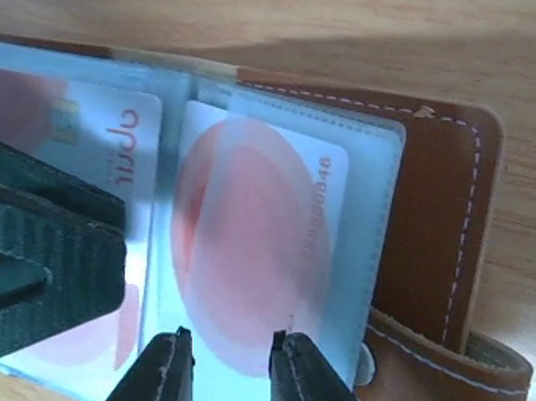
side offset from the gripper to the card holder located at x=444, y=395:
Right: 0.03 meters.
